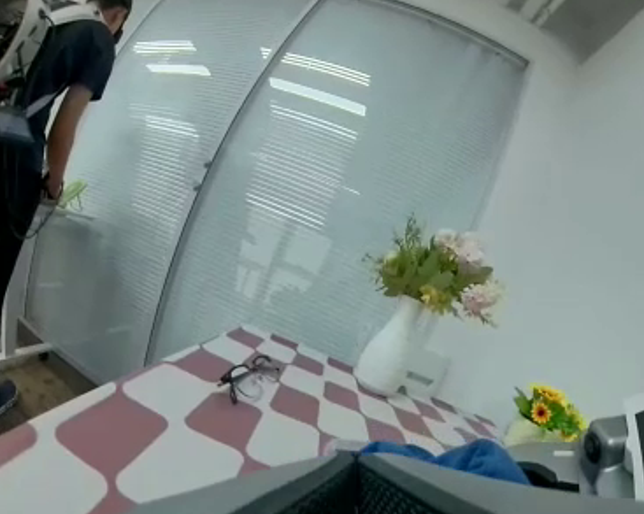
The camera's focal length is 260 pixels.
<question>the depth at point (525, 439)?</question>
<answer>13.5 inches.</answer>
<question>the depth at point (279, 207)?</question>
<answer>41.5 inches.</answer>
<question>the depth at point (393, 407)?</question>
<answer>16.0 inches.</answer>
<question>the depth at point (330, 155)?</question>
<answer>41.8 inches.</answer>
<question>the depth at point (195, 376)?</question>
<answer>11.1 inches.</answer>
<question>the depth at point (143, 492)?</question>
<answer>4.3 inches.</answer>
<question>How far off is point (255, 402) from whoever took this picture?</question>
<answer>10.9 inches.</answer>
